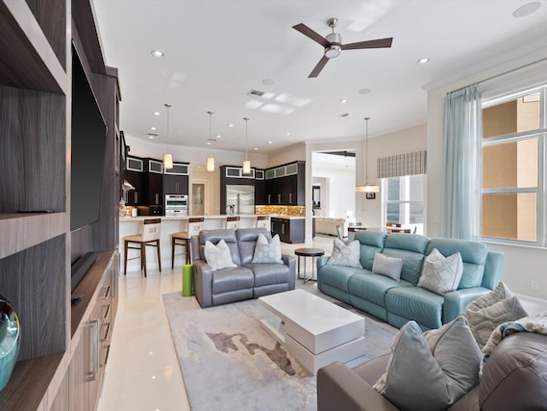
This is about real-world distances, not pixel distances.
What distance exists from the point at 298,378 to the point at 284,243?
6720mm

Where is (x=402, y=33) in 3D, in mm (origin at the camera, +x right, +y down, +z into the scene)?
(1448, -1936, 3054)

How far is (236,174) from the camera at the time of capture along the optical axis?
31.2ft

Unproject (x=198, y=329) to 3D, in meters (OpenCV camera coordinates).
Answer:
(-0.79, 1.30, 2.84)

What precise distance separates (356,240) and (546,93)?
3.05 metres

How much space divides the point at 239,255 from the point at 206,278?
75cm

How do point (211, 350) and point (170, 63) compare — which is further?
point (170, 63)

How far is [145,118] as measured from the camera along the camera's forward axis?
6105 mm

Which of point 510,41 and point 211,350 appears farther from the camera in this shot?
point 510,41

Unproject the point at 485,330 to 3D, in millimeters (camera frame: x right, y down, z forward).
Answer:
(1043, 613, 1336)

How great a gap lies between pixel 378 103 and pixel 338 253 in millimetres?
3184

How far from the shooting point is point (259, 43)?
3237 mm

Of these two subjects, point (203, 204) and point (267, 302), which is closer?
point (267, 302)

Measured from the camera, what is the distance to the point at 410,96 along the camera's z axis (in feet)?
16.2

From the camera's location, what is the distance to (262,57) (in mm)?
3534

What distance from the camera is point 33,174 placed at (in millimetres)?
847

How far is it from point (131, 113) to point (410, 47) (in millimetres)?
5252

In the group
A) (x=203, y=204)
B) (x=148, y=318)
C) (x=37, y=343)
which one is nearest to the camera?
(x=37, y=343)

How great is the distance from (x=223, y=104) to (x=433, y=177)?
3962mm

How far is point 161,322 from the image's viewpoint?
9.97 feet

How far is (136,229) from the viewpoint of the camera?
208 inches

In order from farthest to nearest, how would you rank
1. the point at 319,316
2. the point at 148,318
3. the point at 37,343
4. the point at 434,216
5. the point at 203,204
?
the point at 203,204 → the point at 434,216 → the point at 148,318 → the point at 319,316 → the point at 37,343

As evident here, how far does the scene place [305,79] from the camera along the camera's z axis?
4.19 meters
